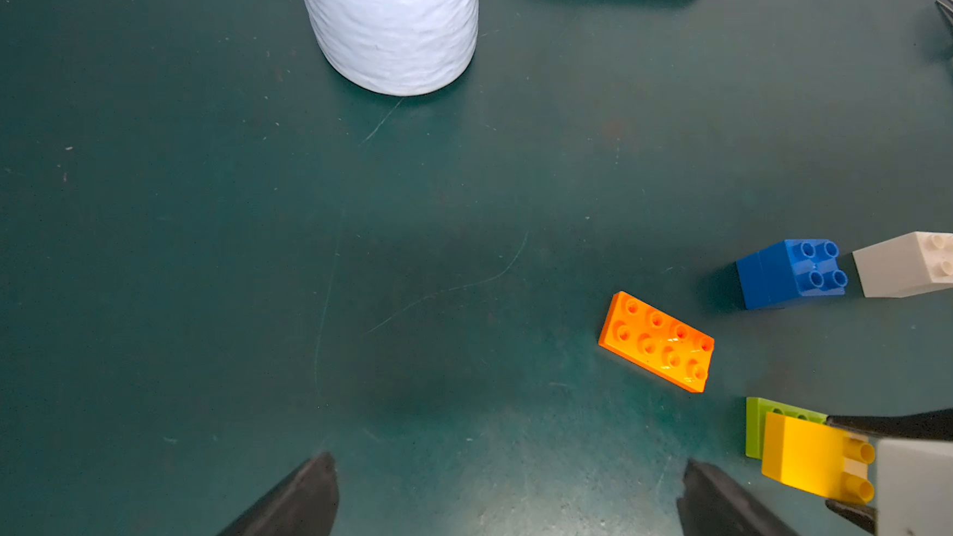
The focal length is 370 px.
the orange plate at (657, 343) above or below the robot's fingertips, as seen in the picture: above
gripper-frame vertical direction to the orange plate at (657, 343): down
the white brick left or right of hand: right
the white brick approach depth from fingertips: 0.15 m
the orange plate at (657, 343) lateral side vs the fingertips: right
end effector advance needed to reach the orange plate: 0.11 m
